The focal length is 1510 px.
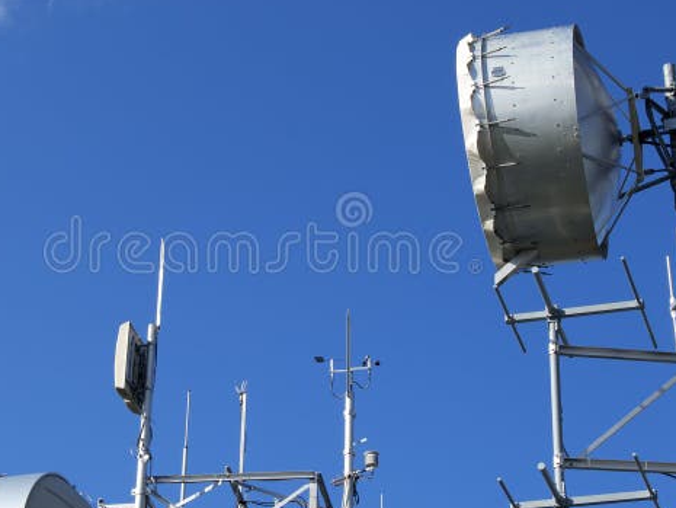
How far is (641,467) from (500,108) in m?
5.02

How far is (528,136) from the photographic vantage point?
1999cm

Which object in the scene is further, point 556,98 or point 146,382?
point 146,382

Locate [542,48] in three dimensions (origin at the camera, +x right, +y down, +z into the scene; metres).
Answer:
(2.77, -2.77, 20.55)

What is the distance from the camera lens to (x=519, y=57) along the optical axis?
20531 millimetres

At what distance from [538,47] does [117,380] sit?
39.2ft

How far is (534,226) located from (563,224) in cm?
39

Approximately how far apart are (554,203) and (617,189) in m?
1.68

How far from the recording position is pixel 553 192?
20.2 m

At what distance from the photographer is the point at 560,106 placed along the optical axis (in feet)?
65.4

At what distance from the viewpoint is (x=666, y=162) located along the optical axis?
2176 centimetres

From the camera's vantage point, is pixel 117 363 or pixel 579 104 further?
pixel 117 363

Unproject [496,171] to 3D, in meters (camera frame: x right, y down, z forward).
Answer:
(2.11, -1.10, 20.22)

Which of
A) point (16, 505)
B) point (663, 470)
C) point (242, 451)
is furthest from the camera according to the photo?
point (242, 451)

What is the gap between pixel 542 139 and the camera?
1995 centimetres

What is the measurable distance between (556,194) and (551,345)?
224 cm

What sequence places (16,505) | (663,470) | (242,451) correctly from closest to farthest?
(663,470) < (16,505) < (242,451)

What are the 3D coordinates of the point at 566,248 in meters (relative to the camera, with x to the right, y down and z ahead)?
(3.11, -0.08, 20.81)

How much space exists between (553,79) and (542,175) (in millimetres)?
1280

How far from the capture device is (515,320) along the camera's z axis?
21.5 metres

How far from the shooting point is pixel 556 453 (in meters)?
20.1

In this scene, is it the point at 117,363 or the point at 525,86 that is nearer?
the point at 525,86

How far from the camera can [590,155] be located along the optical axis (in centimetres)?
2027
